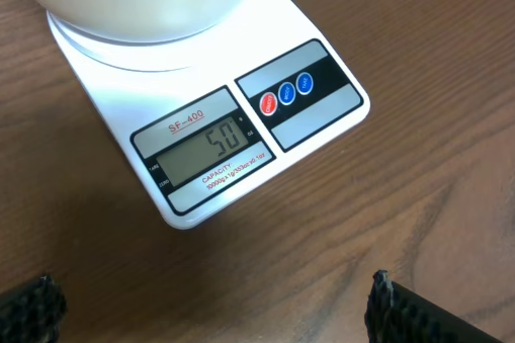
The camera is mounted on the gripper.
The gap from the gripper tips to the display near 221,140 is around 4.4 inches.
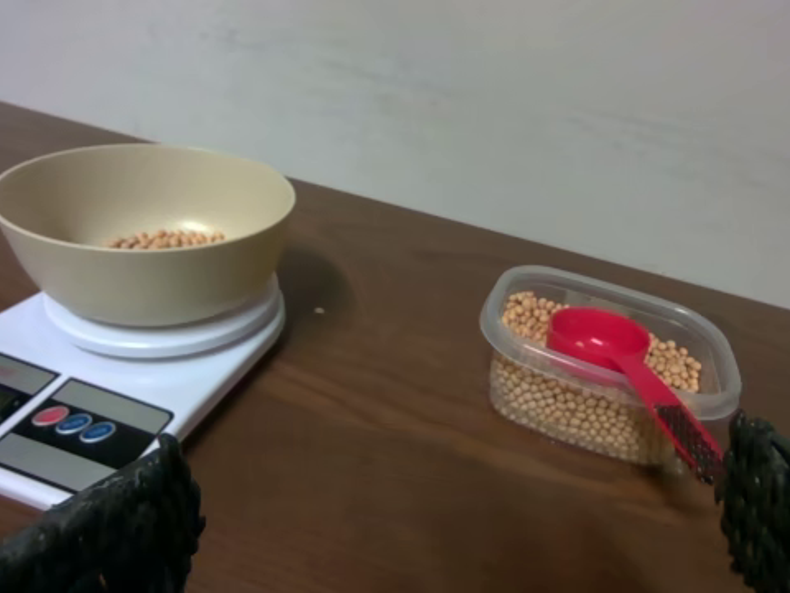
The gap from the gripper tips to the white digital scale near 58,389 is around 11.2 inches.
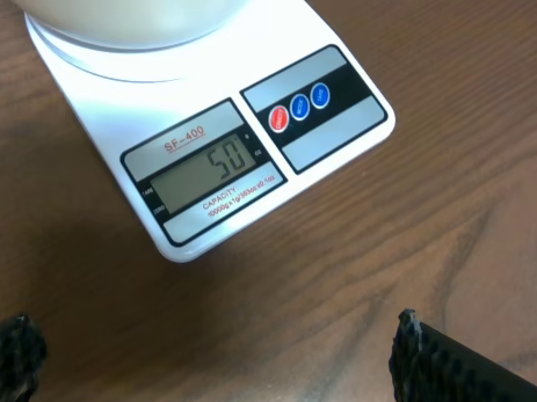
The gap from the gripper tips to the white digital scale near 226,116 is around 5.2 inches.
